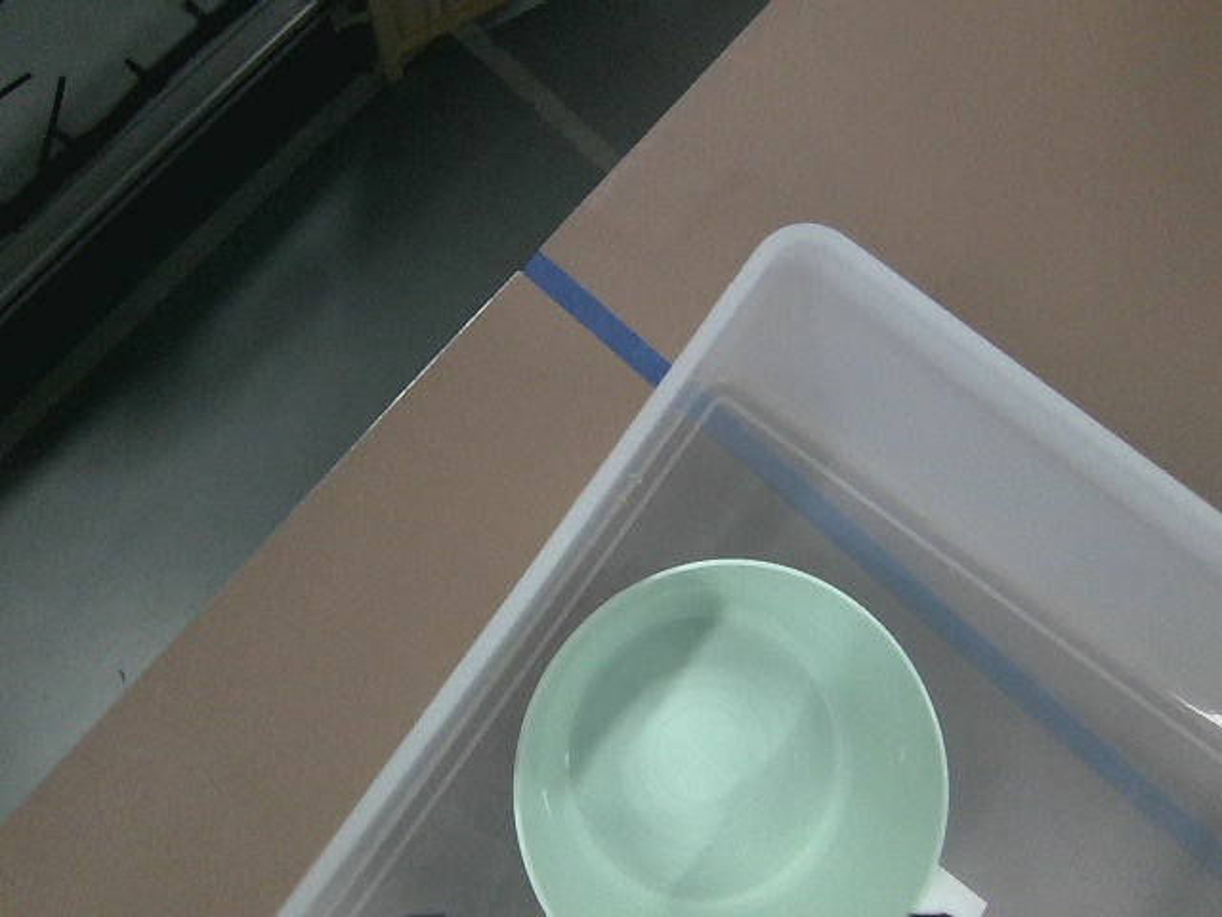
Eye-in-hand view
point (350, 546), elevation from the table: 0.0 centimetres
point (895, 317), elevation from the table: 9.2 centimetres
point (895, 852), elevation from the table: 2.4 centimetres
